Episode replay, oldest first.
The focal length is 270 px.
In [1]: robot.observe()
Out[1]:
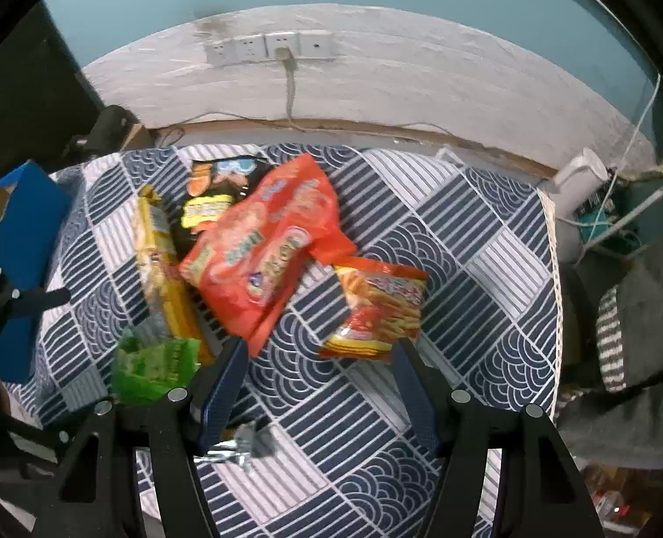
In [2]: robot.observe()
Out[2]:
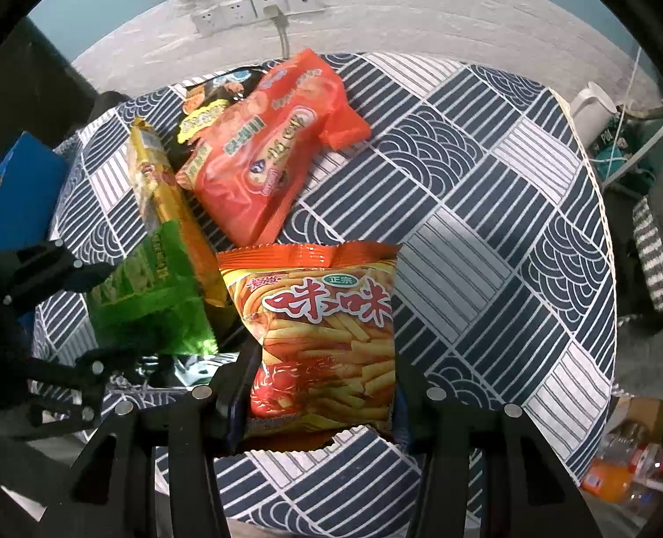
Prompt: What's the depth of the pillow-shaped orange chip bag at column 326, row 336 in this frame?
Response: roughly 8.5 cm

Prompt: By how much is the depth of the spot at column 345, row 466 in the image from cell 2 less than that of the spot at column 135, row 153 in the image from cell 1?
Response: 12.8 cm

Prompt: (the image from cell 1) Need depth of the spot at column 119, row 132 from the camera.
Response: roughly 63.4 cm

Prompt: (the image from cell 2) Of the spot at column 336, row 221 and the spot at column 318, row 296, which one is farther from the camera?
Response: the spot at column 336, row 221

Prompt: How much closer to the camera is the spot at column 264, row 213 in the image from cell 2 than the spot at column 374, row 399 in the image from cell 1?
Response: 2.7 cm

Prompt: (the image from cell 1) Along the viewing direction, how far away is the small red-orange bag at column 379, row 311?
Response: roughly 18.6 cm

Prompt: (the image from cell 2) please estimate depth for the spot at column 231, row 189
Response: roughly 17.6 cm

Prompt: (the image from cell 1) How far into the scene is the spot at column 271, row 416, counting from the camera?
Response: roughly 20.2 cm

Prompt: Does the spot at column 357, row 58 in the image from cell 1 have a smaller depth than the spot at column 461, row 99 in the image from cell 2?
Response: no

